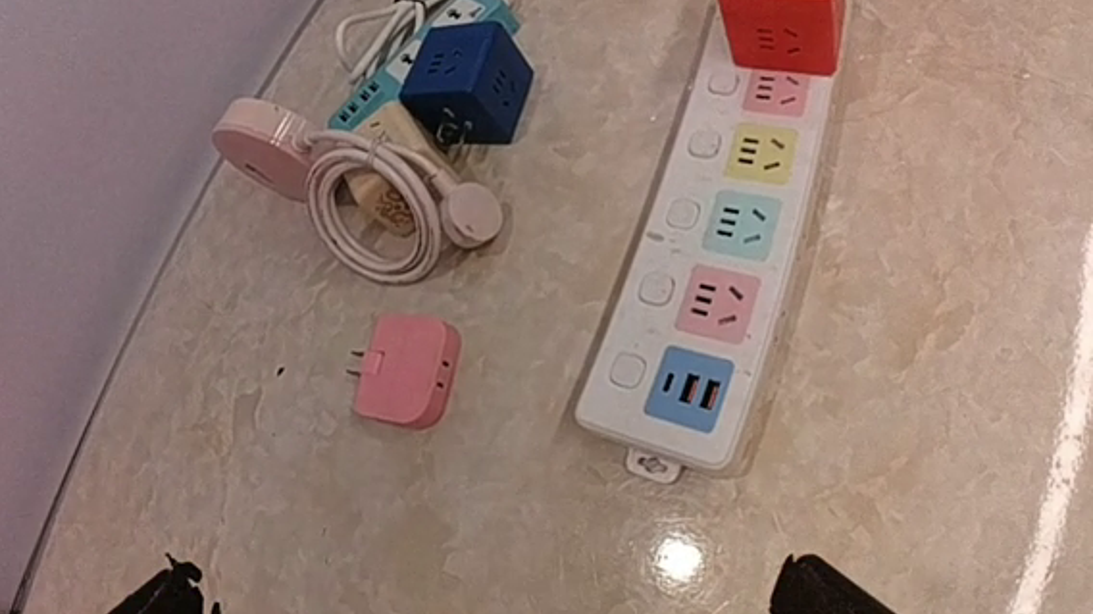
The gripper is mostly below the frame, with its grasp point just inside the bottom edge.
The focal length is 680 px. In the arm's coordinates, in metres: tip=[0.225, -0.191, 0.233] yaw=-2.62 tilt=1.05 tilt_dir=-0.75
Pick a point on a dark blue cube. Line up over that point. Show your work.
Dark blue cube: pixel (466, 87)
Going straight down, the gripper lands at: (715, 603)
Error right in the picture ≈ -0.091 m
Error up in the picture ≈ 0.292 m
Picture right, in the arm's axes = (cos(yaw), sin(yaw)) = (cos(-2.62), sin(-2.62)) = (-0.867, -0.498)
Picture up, in the arm's axes = (-sin(yaw), cos(yaw)) = (0.498, -0.867)
Move = error right · picture right + error up · picture up = -0.091 · (-0.867, -0.498) + 0.292 · (0.498, -0.867) = (0.224, -0.208) m
Target = tip + move = (0.225, -0.191) + (0.224, -0.208) = (0.449, -0.399) m
Distance to move = √(0.224² + (-0.208)²) = 0.306 m
Lined up already (within 0.02 m)? 0.306 ≥ 0.02, so no
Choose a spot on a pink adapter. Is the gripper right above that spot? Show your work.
Pink adapter: pixel (410, 358)
Going straight down, the gripper lands at: (715, 603)
Error right in the picture ≈ -0.152 m
Error up in the picture ≈ 0.147 m
Picture right, in the arm's axes = (cos(yaw), sin(yaw)) = (cos(-2.62), sin(-2.62)) = (-0.867, -0.498)
Picture up, in the arm's axes = (-sin(yaw), cos(yaw)) = (0.498, -0.867)
Move = error right · picture right + error up · picture up = -0.152 · (-0.867, -0.498) + 0.147 · (0.498, -0.867) = (0.205, -0.052) m
Target = tip + move = (0.225, -0.191) + (0.205, -0.052) = (0.430, -0.243) m
Distance to move = √(0.205² + (-0.052)²) = 0.211 m
Lined up (within 0.02 m)? 0.211 ≥ 0.02, so no
